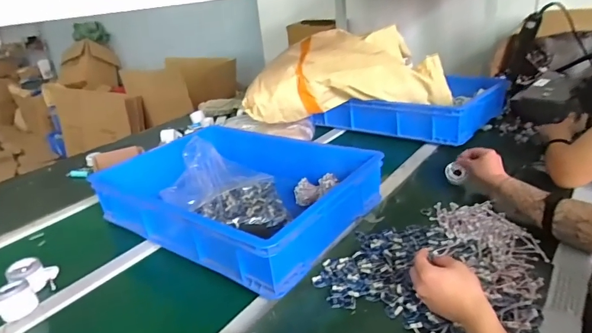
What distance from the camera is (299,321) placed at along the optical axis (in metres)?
0.620

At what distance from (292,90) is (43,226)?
0.793 m

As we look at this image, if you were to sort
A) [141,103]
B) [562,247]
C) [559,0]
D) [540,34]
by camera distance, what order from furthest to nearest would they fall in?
[141,103] → [540,34] → [559,0] → [562,247]

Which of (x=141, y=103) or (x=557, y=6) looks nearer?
(x=557, y=6)

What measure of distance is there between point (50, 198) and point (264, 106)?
75.2cm

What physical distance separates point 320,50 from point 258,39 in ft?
4.508

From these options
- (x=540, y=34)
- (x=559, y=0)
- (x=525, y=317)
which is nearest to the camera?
(x=525, y=317)

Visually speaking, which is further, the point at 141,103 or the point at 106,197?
the point at 141,103

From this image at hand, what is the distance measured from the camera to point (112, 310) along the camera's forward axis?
2.497ft

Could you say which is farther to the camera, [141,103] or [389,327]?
[141,103]

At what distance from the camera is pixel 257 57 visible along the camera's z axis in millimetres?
2609

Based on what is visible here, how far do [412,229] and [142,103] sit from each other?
219.4cm

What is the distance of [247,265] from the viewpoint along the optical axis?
0.676m

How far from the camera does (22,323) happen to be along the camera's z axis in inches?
27.05

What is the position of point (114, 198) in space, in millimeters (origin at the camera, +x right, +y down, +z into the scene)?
(-442, 79, 956)

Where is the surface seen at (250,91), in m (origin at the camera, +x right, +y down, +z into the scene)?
(-0.147, -0.244, 1.278)

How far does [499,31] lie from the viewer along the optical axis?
4.981 ft

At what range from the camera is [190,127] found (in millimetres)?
1581

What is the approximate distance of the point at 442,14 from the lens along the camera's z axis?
1.753m

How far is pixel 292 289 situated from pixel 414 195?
409mm

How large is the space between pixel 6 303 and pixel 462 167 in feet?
3.265

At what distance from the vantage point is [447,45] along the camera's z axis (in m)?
1.807

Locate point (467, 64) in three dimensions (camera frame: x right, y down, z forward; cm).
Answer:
(75.7, -45.0, 172.8)
